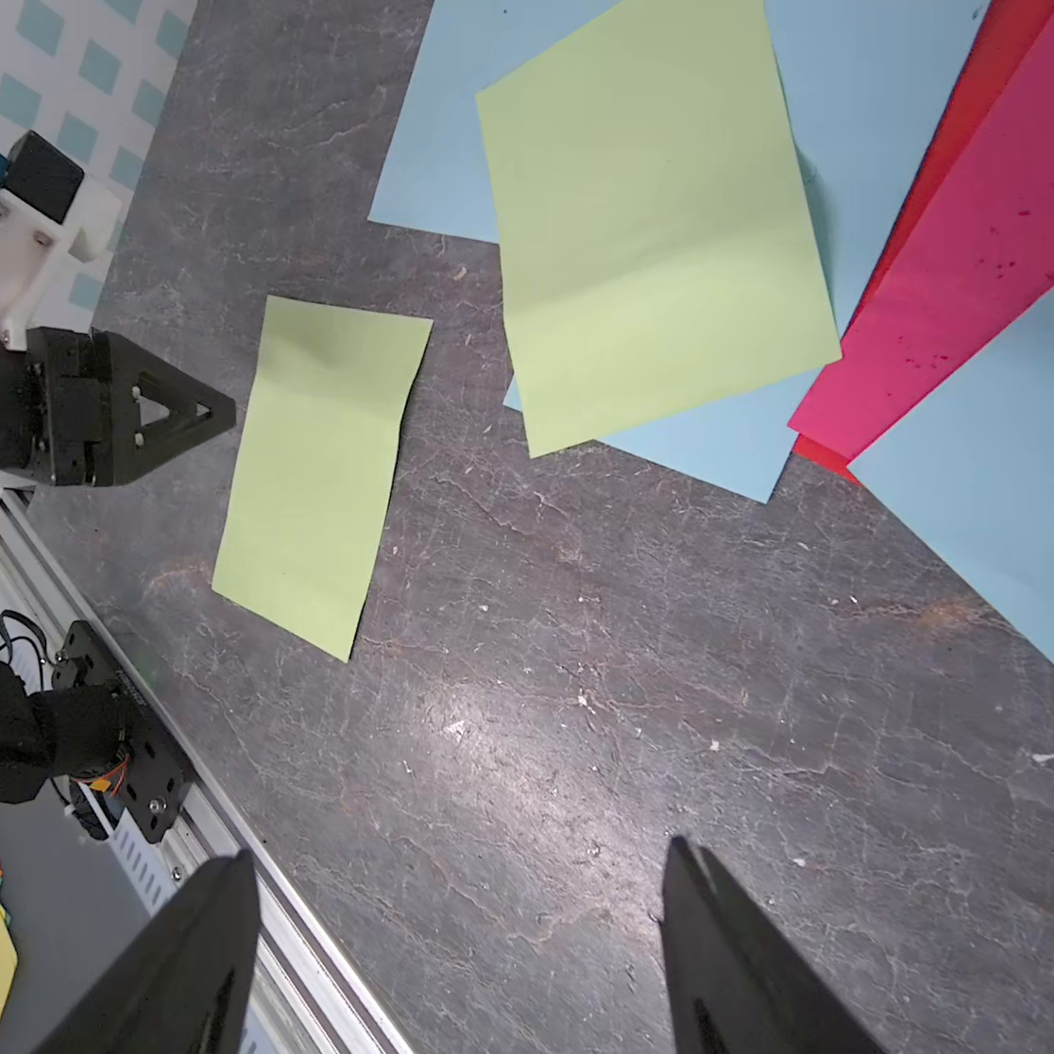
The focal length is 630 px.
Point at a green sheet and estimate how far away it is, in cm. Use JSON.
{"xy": [659, 253], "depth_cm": 31.9}
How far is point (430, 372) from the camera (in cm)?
39.3
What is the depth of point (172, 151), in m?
0.561
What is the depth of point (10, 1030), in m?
0.598
